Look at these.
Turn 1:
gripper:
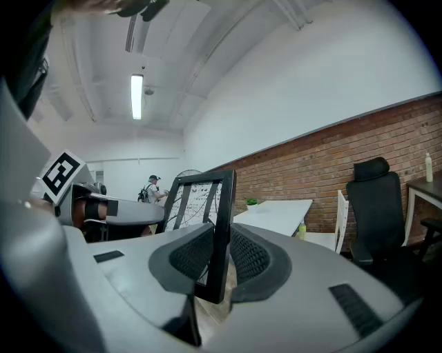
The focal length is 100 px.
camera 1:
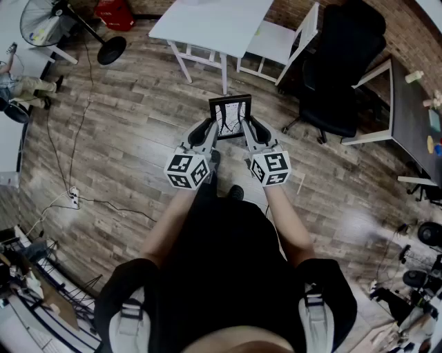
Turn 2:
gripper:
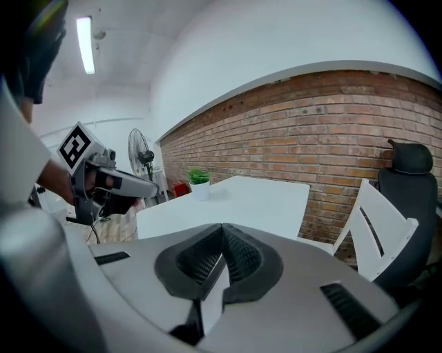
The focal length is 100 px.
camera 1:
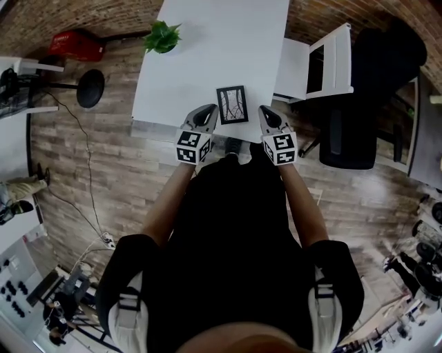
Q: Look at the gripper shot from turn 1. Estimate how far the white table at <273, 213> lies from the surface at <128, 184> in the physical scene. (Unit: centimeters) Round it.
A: The 3D distance between the surface at <128, 184> and the white table at <273, 213> comes to 336 centimeters.
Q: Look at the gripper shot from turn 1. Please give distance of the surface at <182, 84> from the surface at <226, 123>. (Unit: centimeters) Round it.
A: distance from the surface at <182, 84> to the surface at <226, 123> is roughly 126 centimeters
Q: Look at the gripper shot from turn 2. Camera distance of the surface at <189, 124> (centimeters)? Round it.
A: Along the camera's viewing axis, the surface at <189, 124> is 134 centimeters out.
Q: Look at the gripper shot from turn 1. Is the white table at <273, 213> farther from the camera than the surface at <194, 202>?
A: Yes.
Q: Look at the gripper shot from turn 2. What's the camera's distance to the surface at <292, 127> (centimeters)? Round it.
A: The distance from the camera to the surface at <292, 127> comes out to 56 centimeters.
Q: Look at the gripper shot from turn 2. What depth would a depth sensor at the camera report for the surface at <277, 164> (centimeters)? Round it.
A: Measured from the camera, the surface at <277, 164> is 68 centimeters away.
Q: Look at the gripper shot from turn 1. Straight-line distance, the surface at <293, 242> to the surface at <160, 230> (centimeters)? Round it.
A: The direct distance between the surface at <293, 242> and the surface at <160, 230> works out to 16 centimeters.
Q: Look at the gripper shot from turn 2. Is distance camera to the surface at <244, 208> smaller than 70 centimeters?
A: Yes.
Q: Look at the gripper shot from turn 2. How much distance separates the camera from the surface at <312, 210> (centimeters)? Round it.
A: The range from the camera to the surface at <312, 210> is 56 centimeters.
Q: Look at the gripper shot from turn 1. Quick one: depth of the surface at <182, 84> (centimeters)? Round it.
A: Measured from the camera, the surface at <182, 84> is 165 centimeters away.
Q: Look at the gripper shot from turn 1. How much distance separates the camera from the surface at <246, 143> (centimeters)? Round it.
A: Relative to the camera, the surface at <246, 143> sits at a depth of 140 centimeters.
